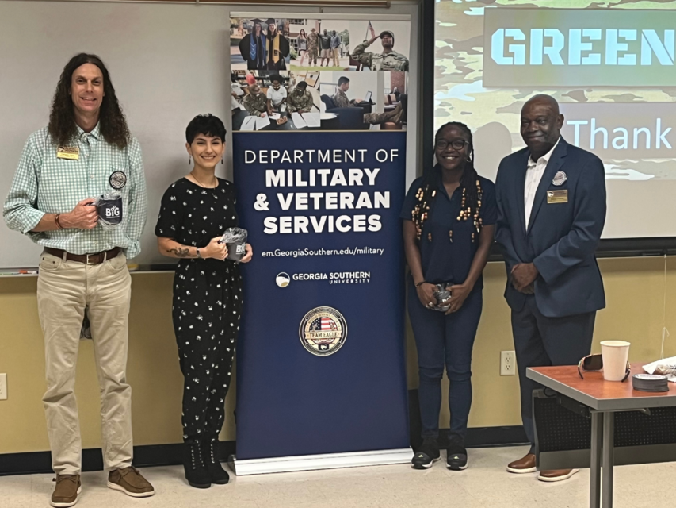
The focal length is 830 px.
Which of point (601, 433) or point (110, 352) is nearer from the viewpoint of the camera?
point (601, 433)

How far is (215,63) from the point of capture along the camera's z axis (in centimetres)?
395

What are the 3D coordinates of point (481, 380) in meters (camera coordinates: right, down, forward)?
(0.75, 0.66, 4.36)

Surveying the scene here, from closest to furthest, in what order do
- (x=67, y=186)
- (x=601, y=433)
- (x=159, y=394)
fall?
(x=601, y=433)
(x=67, y=186)
(x=159, y=394)

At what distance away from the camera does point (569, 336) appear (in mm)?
3841

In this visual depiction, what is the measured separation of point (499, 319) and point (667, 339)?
0.95 m

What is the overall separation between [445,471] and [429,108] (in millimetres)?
1757

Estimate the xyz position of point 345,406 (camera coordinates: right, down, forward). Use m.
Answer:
(0.03, 0.74, 4.02)

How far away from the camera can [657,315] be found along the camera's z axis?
4.46 m

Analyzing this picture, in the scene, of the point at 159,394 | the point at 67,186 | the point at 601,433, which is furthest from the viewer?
the point at 159,394

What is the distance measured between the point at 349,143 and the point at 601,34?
144cm

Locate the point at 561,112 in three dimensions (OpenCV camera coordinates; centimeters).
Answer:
(113, -72, 421)

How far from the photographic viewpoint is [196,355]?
371 cm

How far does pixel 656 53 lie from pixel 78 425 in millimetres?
3359

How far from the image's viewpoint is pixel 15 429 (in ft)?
12.9

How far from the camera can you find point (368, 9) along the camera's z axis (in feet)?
13.5

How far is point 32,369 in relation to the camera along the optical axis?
154 inches

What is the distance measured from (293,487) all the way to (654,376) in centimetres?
185

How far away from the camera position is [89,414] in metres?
4.00

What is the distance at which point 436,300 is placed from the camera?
3.91m

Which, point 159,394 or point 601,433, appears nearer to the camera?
point 601,433

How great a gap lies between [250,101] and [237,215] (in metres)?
0.52
